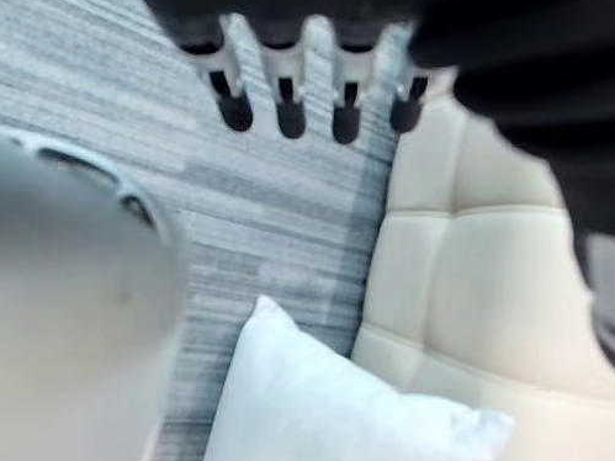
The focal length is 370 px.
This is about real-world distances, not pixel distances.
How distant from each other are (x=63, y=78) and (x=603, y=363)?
648mm

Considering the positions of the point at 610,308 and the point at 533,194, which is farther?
the point at 533,194

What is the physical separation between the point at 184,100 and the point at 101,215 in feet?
1.256

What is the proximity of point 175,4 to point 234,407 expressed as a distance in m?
0.512

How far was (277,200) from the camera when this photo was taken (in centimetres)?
56.1

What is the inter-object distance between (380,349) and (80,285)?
0.486 metres

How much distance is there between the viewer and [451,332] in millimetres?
445

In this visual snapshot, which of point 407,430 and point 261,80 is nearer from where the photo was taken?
point 407,430

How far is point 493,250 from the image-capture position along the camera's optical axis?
1.359ft

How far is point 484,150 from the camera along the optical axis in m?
0.459

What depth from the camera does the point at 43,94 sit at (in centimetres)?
44.3

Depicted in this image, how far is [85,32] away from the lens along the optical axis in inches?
18.04

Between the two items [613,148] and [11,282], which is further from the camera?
[11,282]

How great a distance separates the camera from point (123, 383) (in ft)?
0.506

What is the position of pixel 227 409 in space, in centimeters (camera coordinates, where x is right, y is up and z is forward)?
(-10.9, -24.4, 51.4)

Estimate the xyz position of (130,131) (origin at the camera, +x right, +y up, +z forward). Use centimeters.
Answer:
(-22.6, 12.7, 47.8)

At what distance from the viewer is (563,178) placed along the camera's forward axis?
108mm
